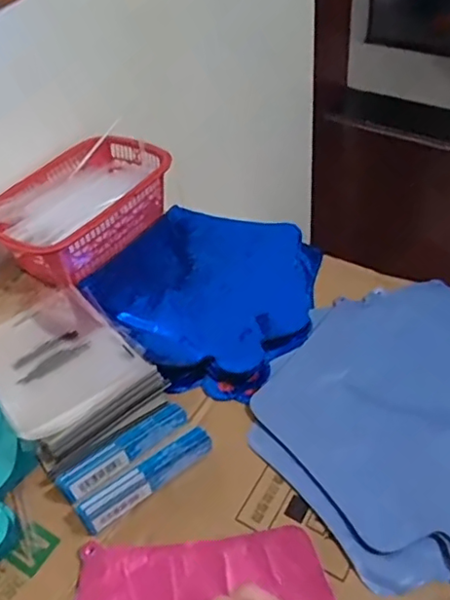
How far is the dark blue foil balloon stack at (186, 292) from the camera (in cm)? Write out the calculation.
Opposite edges: (145, 358), (296, 225)
Actual span ≈ 21.2 cm
Span in pixels = sqrt((296 - 145)^2 + (358 - 225)^2) = 201 px
Focal length ≈ 590 px
Depth = focal length * actual span / span in pixels = 590 * 21.2 / 201 = 62.2 cm
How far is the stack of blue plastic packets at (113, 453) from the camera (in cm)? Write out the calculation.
Opposite edges: (62, 493), (184, 409)
Actual span ≈ 11.9 cm
Span in pixels = sqrt((184 - 62)^2 + (493 - 409)^2) = 148 px
Depth = focal length * actual span / span in pixels = 590 * 11.9 / 148 = 47.4 cm
